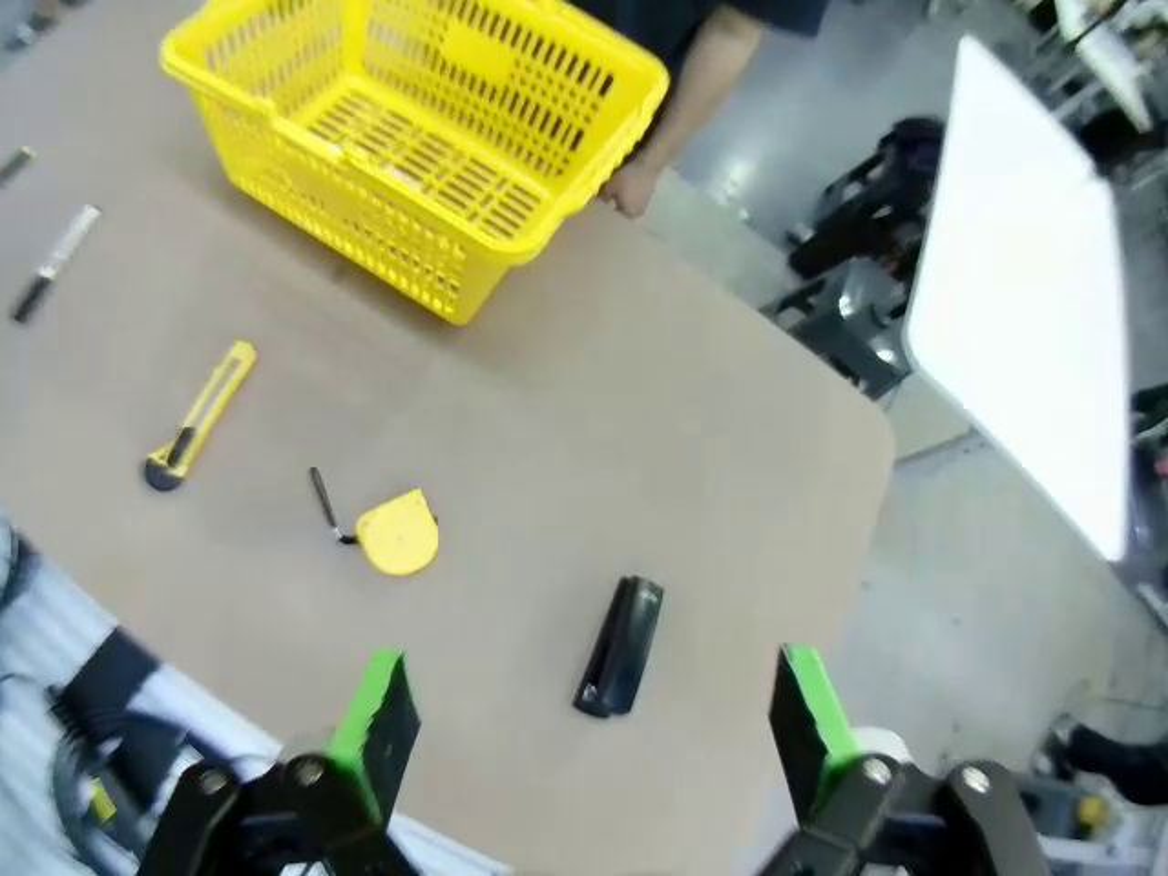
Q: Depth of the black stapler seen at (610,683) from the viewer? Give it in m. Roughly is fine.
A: I'd estimate 0.50 m.
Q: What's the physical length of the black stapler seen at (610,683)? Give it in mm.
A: around 117 mm
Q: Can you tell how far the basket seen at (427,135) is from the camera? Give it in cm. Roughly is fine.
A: That's 62 cm.
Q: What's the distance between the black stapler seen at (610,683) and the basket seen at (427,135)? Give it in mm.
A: They're about 551 mm apart.
